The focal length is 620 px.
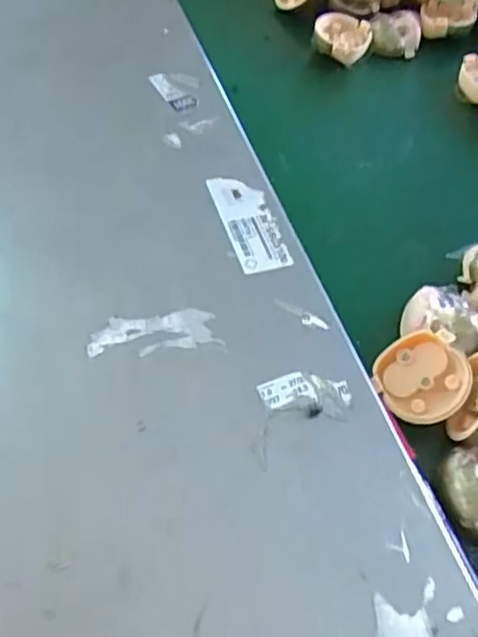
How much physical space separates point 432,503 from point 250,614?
100 mm

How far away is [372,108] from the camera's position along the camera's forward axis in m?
0.498

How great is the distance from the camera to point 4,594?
265 millimetres

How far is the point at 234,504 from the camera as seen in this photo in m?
0.295

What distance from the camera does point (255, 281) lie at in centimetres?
36.3

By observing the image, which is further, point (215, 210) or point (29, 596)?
point (215, 210)

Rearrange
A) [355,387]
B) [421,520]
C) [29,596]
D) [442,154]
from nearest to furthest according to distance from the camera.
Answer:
[29,596] < [421,520] < [355,387] < [442,154]

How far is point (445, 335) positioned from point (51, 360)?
210mm

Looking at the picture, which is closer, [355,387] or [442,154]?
[355,387]

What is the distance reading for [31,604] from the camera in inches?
10.38

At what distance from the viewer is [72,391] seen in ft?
1.033

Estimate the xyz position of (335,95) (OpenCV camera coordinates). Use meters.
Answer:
(0.080, -0.185, 0.508)

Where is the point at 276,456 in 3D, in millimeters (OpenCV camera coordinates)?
(18, 66, 307)

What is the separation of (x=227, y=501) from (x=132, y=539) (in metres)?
0.046

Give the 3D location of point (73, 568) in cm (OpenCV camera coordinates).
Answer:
(-7.1, 10.7, 27.3)

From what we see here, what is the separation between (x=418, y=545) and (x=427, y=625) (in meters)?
0.031

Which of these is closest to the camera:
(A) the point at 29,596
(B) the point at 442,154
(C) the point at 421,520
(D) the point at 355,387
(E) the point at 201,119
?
(A) the point at 29,596

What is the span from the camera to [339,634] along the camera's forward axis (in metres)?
0.267

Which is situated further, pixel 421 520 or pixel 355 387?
pixel 355 387

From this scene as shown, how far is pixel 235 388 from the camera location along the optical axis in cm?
32.2

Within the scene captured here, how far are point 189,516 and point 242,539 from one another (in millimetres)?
26

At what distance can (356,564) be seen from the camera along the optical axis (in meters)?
0.281

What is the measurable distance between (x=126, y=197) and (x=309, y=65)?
0.235 m
